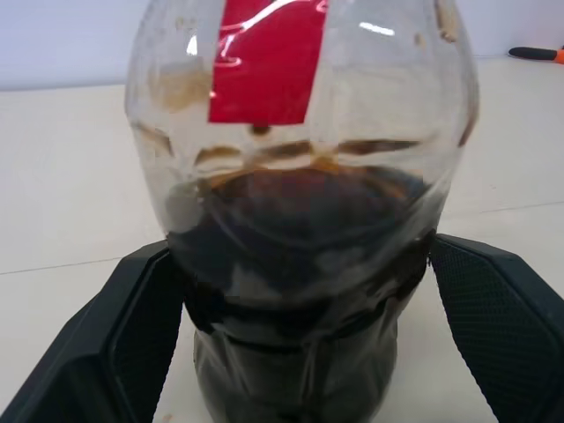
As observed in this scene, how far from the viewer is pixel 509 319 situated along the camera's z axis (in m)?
0.066

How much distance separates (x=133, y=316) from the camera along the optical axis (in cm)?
6.3

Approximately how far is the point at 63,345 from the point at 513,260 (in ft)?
0.292

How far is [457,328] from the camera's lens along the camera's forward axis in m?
0.081

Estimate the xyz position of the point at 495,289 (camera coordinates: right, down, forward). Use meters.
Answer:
(0.044, 0.015, 0.070)

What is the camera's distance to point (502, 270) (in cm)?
7.0

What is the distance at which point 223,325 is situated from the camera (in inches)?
2.91

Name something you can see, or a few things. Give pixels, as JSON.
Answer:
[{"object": "dark drink", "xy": [300, 256]}]

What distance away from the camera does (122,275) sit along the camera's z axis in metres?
0.072

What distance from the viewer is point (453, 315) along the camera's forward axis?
0.084 metres

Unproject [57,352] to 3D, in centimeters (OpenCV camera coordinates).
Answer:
(-3.7, 2.3, 5.7)

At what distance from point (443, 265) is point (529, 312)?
2.8 centimetres

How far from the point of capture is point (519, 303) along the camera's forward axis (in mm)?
64
